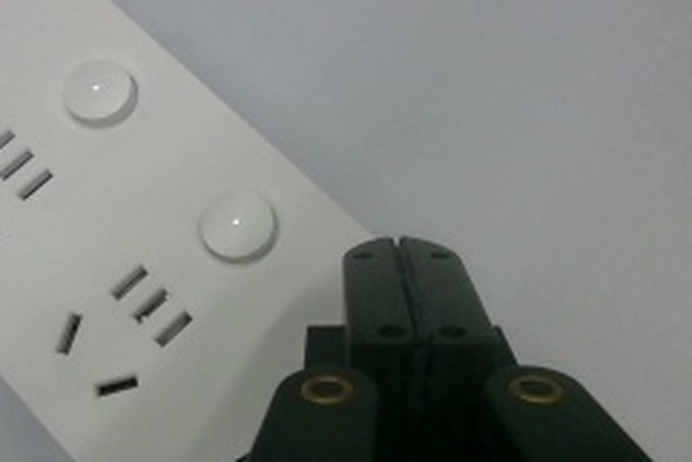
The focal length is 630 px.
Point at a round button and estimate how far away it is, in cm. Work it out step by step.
Location: (101, 87)
Edge pixels: (64, 93), (136, 93)
Apparent span = 136 − 64 = 72 px
Actual span ≈ 1.5 cm
Depth = focal length × actual span / apparent span = 630 × 1.5 / 72 = 13.1 cm
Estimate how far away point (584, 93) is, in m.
0.162
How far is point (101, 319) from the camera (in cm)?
11.5
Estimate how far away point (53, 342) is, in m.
0.114
